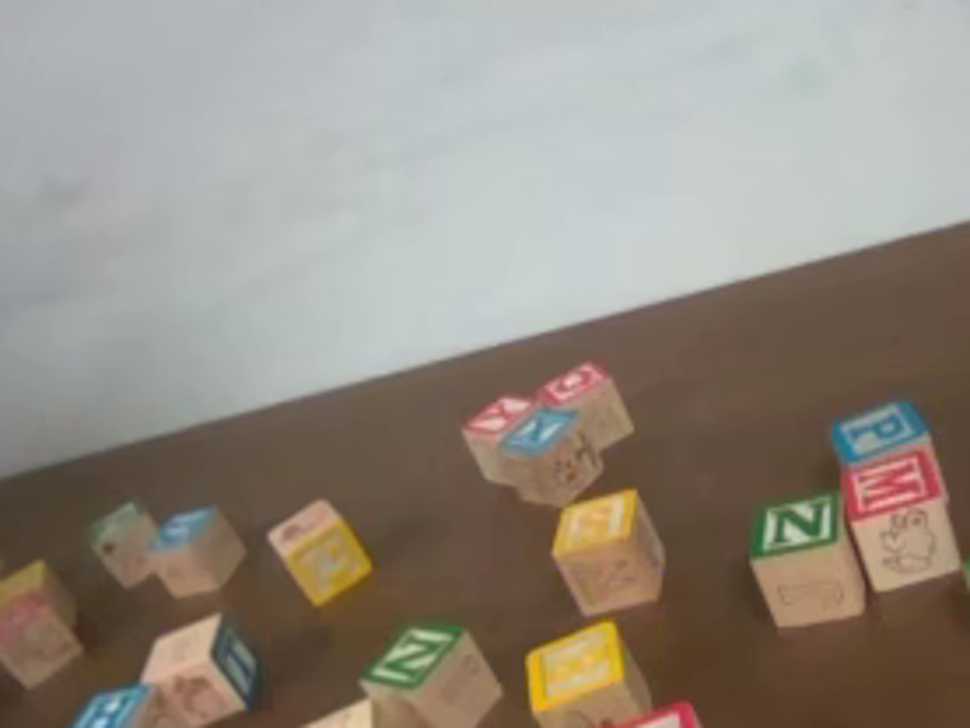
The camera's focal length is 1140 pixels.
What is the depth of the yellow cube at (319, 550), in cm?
51.1
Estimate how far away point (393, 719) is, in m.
0.376
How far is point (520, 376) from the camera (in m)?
0.649
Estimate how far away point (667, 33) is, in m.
0.577
